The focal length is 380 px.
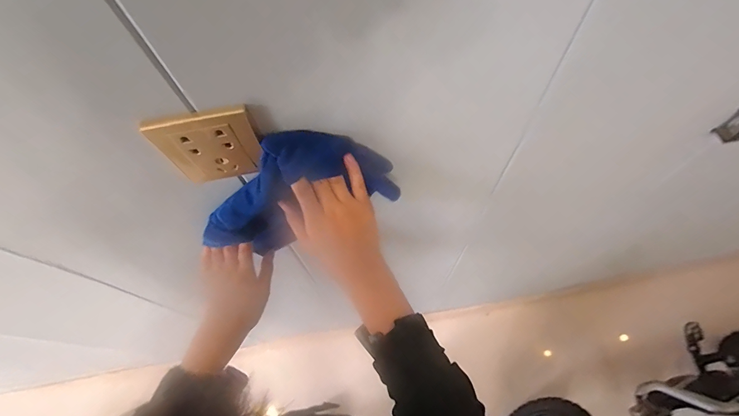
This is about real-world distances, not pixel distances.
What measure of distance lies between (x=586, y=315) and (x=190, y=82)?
4.866 feet

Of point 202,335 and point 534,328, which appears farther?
point 534,328

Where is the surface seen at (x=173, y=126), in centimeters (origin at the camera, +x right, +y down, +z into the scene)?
(-16.0, -6.6, 30.7)

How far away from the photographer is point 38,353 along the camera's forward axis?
0.701 m

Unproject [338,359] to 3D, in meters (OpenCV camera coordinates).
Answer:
(-0.134, 0.658, 1.631)

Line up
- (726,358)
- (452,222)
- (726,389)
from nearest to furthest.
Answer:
(452,222), (726,389), (726,358)

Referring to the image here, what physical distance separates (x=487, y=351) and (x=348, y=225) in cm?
117.4

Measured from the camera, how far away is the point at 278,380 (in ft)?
5.335

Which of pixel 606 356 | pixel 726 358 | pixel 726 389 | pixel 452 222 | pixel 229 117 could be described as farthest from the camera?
pixel 606 356

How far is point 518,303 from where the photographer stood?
1.399 m

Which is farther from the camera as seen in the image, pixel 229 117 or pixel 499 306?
pixel 499 306

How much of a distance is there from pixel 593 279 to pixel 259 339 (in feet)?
4.031

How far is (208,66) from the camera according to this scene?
294mm

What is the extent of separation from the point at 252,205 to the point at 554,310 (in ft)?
4.321

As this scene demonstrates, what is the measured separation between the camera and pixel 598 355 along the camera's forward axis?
136.2cm

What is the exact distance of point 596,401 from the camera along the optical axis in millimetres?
1354

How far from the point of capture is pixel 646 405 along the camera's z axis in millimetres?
1029

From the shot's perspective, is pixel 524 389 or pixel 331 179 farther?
pixel 524 389

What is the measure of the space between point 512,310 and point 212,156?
1.318 metres

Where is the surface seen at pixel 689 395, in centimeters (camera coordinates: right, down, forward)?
(82.8, 48.4, 97.5)

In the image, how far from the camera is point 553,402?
119.4 centimetres

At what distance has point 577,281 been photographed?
1.393 metres

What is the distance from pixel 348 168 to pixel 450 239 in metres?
0.331
